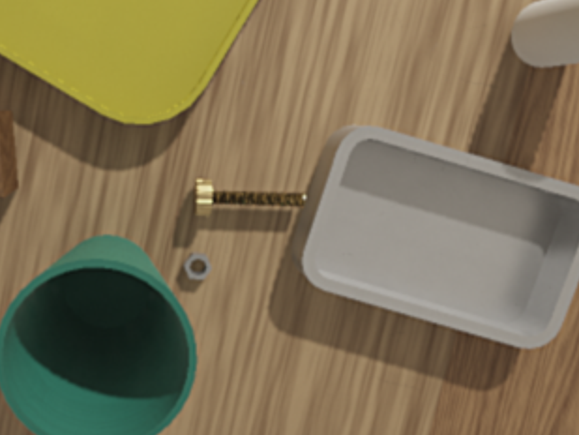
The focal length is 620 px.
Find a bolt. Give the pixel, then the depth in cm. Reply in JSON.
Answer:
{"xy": [240, 197], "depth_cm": 31.9}

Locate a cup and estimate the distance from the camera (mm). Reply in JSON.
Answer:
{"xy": [96, 349], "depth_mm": 298}

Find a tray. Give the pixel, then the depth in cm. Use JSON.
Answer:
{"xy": [445, 235], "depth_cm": 36.0}

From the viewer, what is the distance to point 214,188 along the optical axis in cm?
32.8

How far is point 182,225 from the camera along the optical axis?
0.327m

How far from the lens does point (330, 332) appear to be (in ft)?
1.171

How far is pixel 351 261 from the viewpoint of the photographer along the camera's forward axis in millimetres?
350

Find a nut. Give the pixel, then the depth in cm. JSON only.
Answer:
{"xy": [197, 274], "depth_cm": 32.8}

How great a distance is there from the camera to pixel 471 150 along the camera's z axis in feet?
1.177

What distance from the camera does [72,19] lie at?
29.3cm
